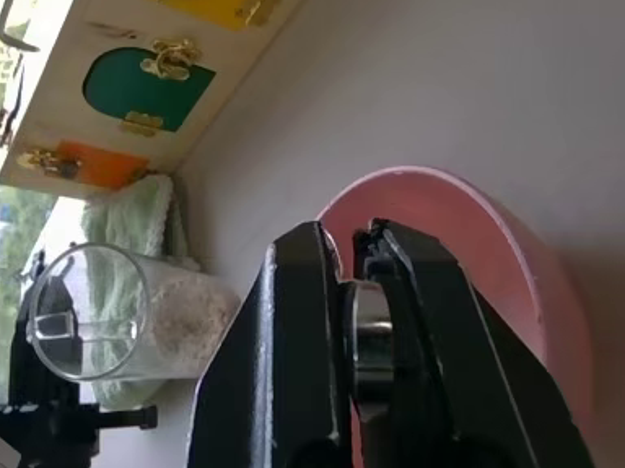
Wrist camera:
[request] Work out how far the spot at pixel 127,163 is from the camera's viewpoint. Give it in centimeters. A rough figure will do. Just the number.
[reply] 48
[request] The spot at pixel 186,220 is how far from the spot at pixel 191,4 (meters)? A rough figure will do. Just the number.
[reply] 0.16
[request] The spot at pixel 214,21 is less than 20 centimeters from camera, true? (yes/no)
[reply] No
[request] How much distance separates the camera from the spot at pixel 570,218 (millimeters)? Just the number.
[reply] 213
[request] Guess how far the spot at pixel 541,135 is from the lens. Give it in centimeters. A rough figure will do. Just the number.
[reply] 23
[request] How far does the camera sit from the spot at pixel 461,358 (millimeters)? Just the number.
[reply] 69
